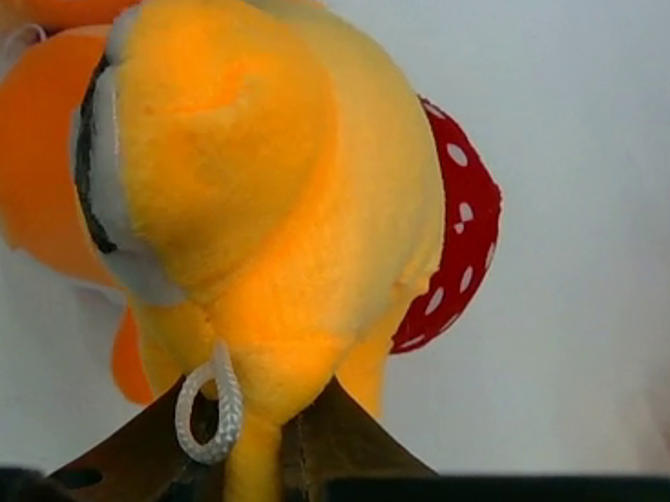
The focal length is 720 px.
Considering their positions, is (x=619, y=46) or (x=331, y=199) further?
(x=619, y=46)

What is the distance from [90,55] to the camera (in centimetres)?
27.4

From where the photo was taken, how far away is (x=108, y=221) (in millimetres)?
87

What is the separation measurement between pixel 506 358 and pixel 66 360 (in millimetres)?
233

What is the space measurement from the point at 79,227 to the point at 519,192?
0.260 meters

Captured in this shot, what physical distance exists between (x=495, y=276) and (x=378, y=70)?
1.023ft

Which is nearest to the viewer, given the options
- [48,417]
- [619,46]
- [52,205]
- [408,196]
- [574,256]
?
[408,196]

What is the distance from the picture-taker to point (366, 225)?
0.337 ft

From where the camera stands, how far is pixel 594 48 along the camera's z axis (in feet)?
1.516

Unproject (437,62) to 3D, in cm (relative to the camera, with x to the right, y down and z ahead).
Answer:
(5.9, -11.1, 42.7)

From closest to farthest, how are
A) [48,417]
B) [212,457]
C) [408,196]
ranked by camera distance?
[212,457] → [408,196] → [48,417]

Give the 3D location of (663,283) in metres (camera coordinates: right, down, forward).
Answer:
(0.197, 0.020, 0.444)

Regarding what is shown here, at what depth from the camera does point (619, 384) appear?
16.63 inches

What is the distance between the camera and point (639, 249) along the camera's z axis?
0.443m

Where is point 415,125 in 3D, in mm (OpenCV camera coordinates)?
(13, -20, 116)

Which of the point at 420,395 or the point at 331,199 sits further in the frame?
the point at 420,395

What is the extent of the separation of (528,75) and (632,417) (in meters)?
0.209

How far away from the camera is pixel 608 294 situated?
0.431m

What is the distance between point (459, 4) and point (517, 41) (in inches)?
1.67

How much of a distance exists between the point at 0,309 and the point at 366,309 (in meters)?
0.282

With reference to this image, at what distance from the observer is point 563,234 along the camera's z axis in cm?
43.0

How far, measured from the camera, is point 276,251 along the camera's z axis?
0.096m

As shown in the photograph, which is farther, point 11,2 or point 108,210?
point 11,2
